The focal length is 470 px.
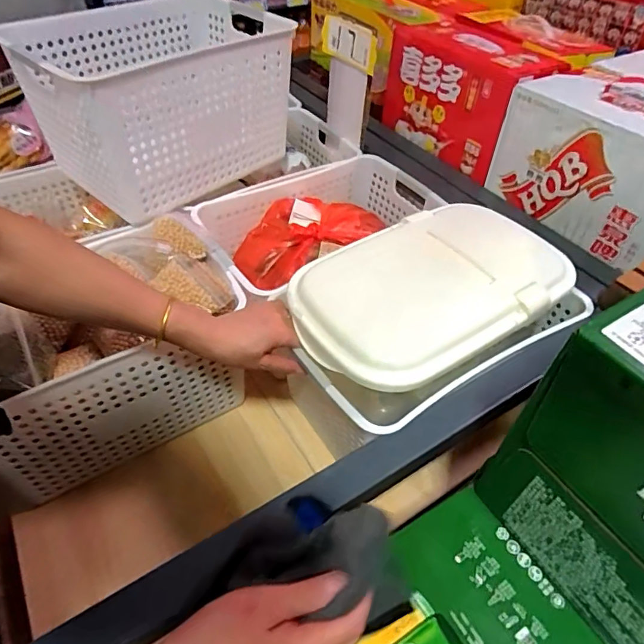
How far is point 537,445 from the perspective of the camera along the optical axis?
349 mm

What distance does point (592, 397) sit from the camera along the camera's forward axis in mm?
295

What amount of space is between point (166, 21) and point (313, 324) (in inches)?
24.09

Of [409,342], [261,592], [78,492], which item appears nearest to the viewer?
[261,592]

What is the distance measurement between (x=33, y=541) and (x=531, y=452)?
0.591 m

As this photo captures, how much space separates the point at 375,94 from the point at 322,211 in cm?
39.4

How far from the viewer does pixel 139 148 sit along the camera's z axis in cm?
60.0

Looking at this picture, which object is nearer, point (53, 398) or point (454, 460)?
point (53, 398)

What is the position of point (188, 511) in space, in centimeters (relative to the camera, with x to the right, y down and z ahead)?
(-17.7, 25.1, 61.8)

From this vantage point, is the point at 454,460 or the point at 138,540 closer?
the point at 138,540

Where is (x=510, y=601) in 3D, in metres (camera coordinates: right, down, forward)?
(0.158, 0.234, 0.390)

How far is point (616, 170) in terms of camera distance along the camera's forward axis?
0.598 m

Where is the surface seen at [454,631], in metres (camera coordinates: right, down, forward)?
(0.106, 0.248, 0.373)

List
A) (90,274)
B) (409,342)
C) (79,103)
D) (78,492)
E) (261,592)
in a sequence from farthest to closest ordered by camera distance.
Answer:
1. (78,492)
2. (79,103)
3. (409,342)
4. (90,274)
5. (261,592)

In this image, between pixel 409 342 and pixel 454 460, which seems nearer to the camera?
pixel 409 342

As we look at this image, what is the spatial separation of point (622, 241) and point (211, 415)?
620 mm

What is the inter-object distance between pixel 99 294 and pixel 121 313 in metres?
0.027

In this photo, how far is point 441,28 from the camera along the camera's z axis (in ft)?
2.714

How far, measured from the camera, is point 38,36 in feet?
2.114

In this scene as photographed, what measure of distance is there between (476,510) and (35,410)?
464 mm

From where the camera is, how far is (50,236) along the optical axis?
1.261 feet

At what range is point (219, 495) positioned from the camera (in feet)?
2.078

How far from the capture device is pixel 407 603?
382mm
